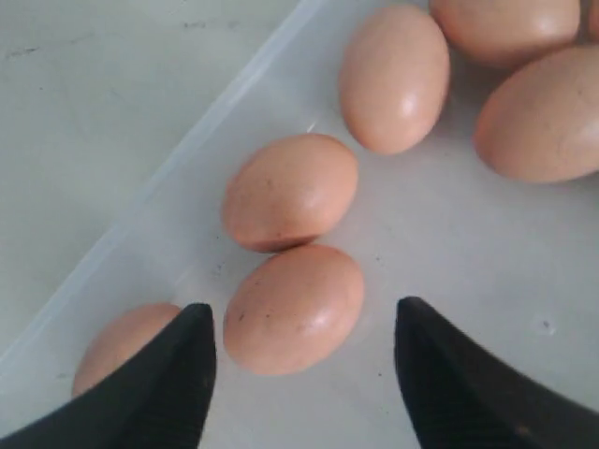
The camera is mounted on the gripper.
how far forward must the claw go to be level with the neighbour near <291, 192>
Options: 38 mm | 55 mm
55 mm
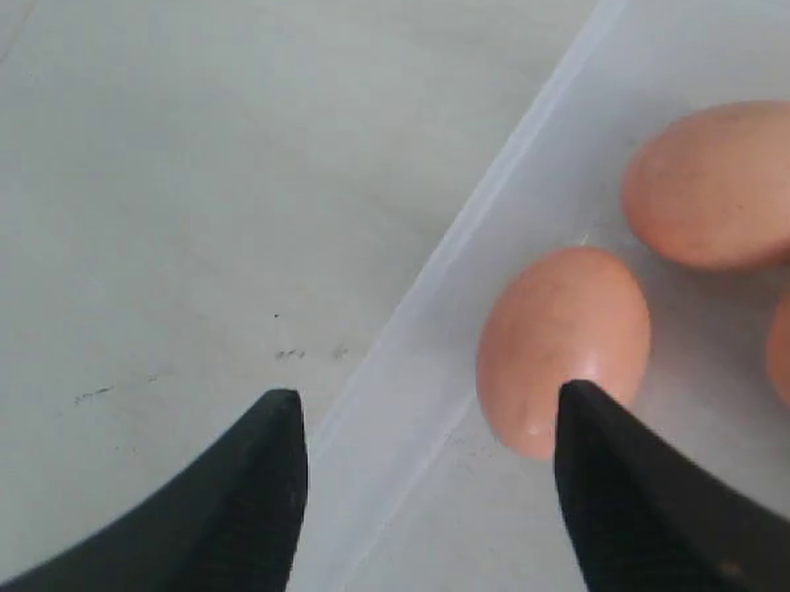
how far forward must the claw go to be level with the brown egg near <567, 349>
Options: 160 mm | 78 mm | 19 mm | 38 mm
38 mm
